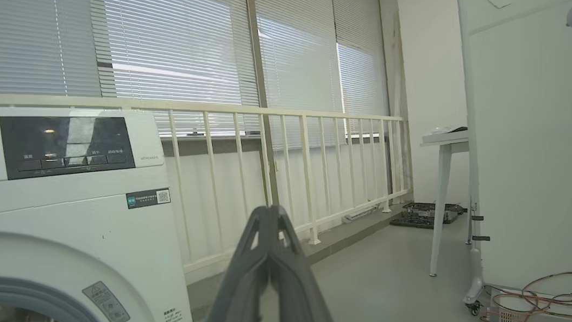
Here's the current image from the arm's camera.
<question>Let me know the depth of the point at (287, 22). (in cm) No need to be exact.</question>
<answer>169 cm from the camera.</answer>
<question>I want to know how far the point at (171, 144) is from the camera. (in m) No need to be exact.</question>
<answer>It's about 1.20 m away.</answer>
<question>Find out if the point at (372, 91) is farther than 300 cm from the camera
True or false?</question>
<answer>false</answer>
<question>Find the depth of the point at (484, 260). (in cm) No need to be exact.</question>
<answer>I'd say 108 cm.</answer>
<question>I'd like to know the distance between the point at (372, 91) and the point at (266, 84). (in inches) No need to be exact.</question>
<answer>About 42 in.</answer>
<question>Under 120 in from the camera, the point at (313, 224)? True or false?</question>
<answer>true</answer>
